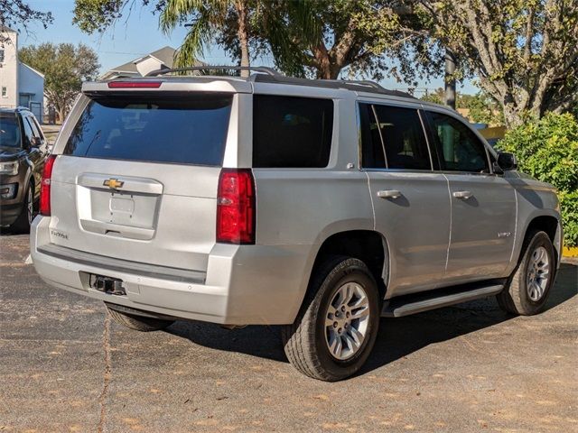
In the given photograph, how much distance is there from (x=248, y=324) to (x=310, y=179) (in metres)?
0.99

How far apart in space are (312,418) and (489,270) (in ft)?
9.18

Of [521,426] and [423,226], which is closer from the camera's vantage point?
[521,426]

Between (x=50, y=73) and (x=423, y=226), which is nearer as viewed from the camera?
(x=423, y=226)

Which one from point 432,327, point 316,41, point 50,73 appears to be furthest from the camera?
point 50,73

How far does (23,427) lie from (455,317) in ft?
14.5

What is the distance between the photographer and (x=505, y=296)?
25.4 ft

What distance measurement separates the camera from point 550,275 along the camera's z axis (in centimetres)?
814

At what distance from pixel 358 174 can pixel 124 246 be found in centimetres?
163

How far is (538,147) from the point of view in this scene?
1177cm

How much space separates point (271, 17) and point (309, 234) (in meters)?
14.6

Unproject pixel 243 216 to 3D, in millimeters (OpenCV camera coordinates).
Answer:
(-265, -3, 4977)

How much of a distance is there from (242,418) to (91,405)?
0.89 meters

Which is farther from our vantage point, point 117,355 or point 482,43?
point 482,43

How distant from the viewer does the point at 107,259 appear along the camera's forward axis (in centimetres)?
547

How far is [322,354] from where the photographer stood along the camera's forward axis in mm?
5520

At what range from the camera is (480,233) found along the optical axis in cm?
694

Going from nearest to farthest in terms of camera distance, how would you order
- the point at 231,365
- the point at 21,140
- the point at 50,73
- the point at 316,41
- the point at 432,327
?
the point at 231,365 < the point at 432,327 < the point at 21,140 < the point at 316,41 < the point at 50,73

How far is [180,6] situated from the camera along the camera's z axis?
16719mm

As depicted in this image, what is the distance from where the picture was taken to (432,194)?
640cm

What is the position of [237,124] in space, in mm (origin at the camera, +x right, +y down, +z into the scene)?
(-304, -547, 5102)

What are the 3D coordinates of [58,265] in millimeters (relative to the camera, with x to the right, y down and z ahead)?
(-1532, 327, 5680)

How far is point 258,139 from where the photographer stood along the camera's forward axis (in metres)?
5.21
